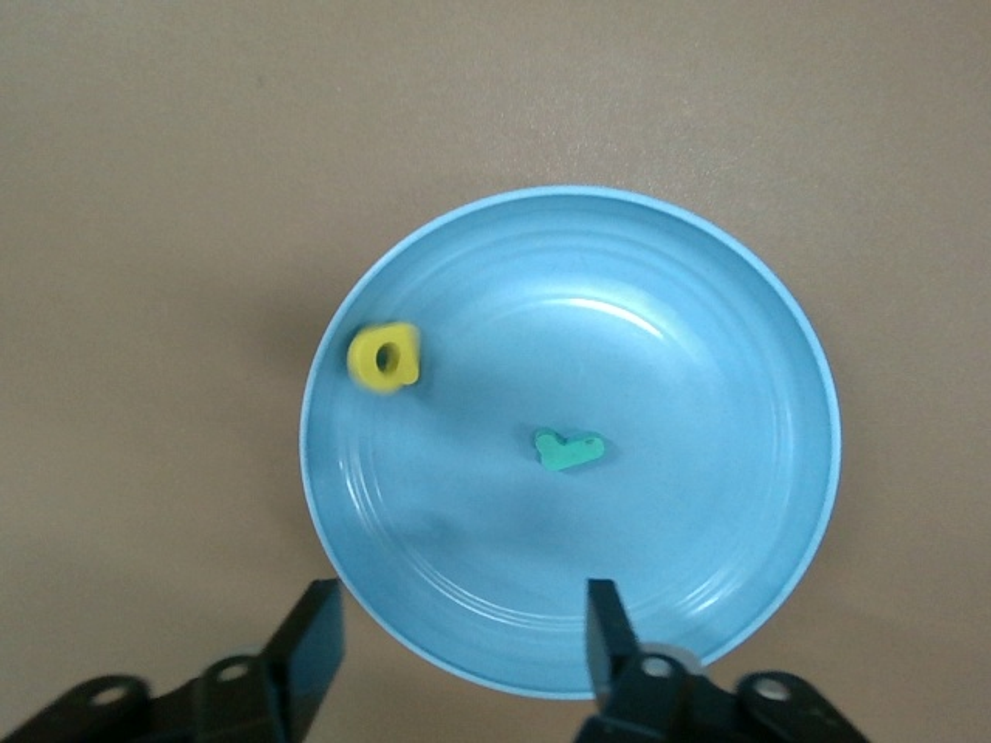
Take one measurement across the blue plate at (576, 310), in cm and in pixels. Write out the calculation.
True span ≈ 19.5 cm
Edges: (312, 510), (826, 367)
Span in pixels = √((826 − 312)² + (510 − 367)²) = 534 px
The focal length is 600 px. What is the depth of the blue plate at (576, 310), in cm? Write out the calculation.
Distance from the camera = focal length × true span / span in pixels = 600 × 19.5 / 534 = 21.9 cm
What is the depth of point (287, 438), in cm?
25.5
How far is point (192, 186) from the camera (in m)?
0.23
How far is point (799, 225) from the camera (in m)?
0.22
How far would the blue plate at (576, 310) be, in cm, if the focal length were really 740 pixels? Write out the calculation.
Distance from the camera = focal length × true span / span in pixels = 740 × 19.5 / 534 = 27.0 cm
